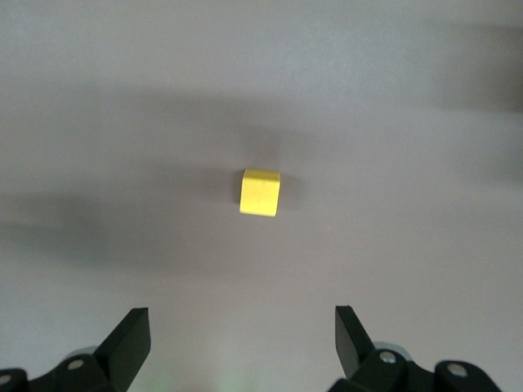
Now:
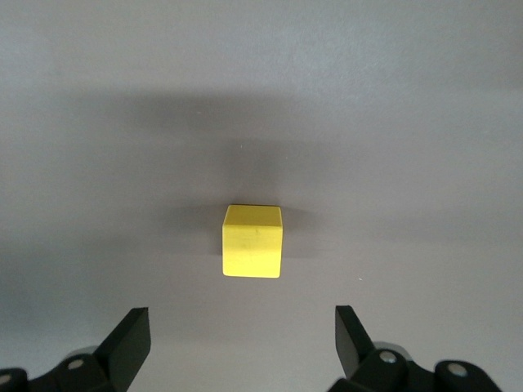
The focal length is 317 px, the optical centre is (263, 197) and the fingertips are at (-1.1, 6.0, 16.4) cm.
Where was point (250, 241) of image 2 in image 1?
[259, 190]
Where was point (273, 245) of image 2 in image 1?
[273, 194]
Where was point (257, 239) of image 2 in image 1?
[263, 189]
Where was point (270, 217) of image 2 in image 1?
[273, 176]
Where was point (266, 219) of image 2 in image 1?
[270, 176]
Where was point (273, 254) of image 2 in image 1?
[273, 200]
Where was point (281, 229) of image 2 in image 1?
[279, 183]
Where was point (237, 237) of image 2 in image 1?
[250, 186]
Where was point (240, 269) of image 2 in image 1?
[250, 208]
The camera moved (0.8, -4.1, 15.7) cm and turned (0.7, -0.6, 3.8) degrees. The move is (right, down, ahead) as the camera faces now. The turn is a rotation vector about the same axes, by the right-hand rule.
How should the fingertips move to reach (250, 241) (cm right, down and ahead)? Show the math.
In image 1: (259, 190)
Lens distortion: small
With the camera's turn undone = (259, 190) rotated by (-0.7, 0.6, -3.8) degrees = (262, 194)
Parallax in y = 194 - 241 = -47 px
Pixels from centre = 194 - 197 = -3 px
Depth = (focal length * move down - pixels from centre * move ahead) / parallax = (317 * (-4.1) - (-3) * 15.7) / (-47) = (-1299.7 - (-47.1)) / (-47) = -1252.6 / (-47) = 26.7 cm
Right of the camera = (x - centre x) * depth / focal length = (250 - 263) * 26.7 / 317 = -1.1 cm
Down from the camera = (y - centre y) * depth / focal length = (241 - 197) * 26.7 / 317 = 3.7 cm
From the fingertips = (right, down, depth) - fingertips = (-1.1, 3.7, 26.7) - (-1.1, 6.0, 16.4) = (0.0, -2.3, 10.3) cm
Between the fingers? no
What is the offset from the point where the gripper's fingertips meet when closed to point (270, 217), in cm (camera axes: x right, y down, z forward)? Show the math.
In image 1: (273, 176)
Lens distortion: small
With the camera's turn undone = (273, 176) rotated by (-0.7, 0.6, -3.8) degrees = (275, 179)
Parallax in y = 179 - 217 = -38 px
Pixels from centre = 179 - 197 = -18 px
Depth = (focal length * move down - pixels from centre * move ahead) / parallax = (317 * (-4.1) - (-18) * 15.7) / (-38) = (-1299.7 - (-282.6)) / (-38) = -1017.1 / (-38) = 26.8 cm
Right of the camera = (x - centre x) * depth / focal length = (270 - 263) * 26.8 / 317 = 0.6 cm
Down from the camera = (y - centre y) * depth / focal length = (217 - 197) * 26.8 / 317 = 1.7 cm
From the fingertips = (right, down, depth) - fingertips = (0.6, 1.7, 26.8) - (-1.1, 6.0, 16.4) = (1.7, -4.3, 10.4) cm
Between the fingers? no
